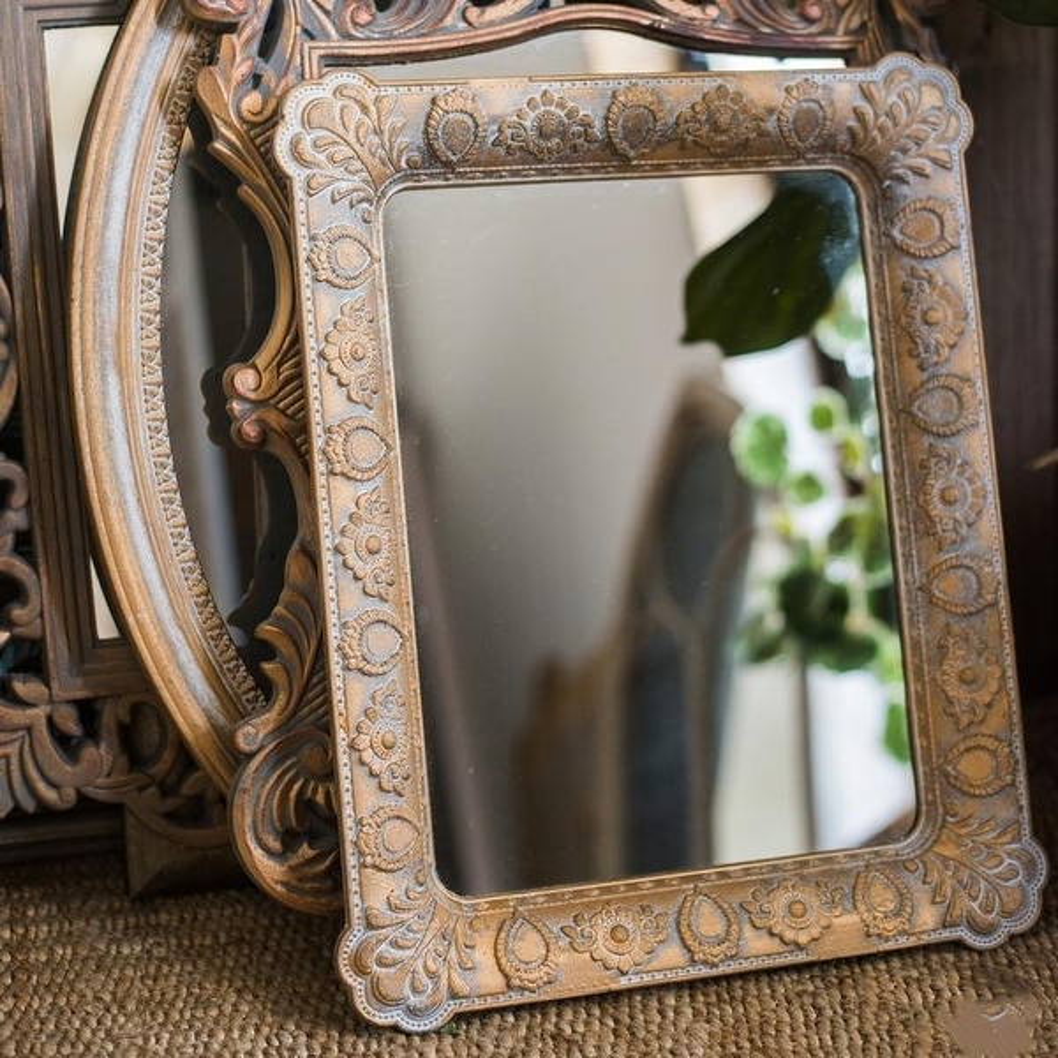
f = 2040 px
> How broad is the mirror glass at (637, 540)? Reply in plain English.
Measured across, the mirror glass at (637, 540) comes to 196 mm.
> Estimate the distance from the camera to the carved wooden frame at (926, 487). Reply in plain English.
The camera sees the carved wooden frame at (926, 487) at a depth of 751 mm.
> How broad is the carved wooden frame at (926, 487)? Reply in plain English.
To fit around the carved wooden frame at (926, 487), the fingers should spread 241 mm.
